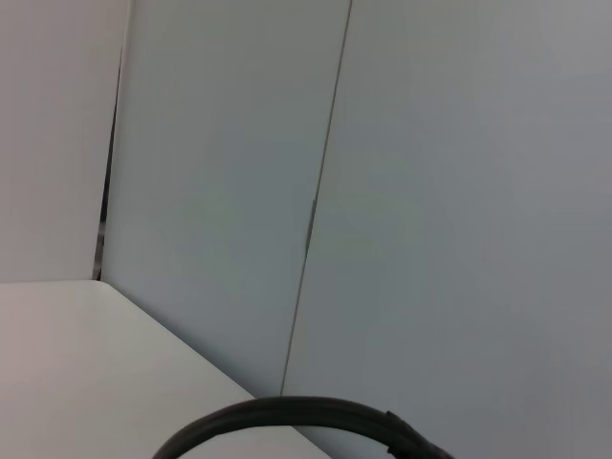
the surface at (262, 367) camera range - 0.565 m.
nearer item, the surface at (554, 365) vs the surface at (350, 209) - The surface at (554, 365).
camera range to the surface at (225, 354) - 0.610 m.
deeper of the surface at (399, 223) and the surface at (541, 203) - The surface at (399, 223).
depth to the surface at (63, 185) - 0.743 m.
3D dist the surface at (554, 365) to the surface at (225, 354) - 0.350 m.
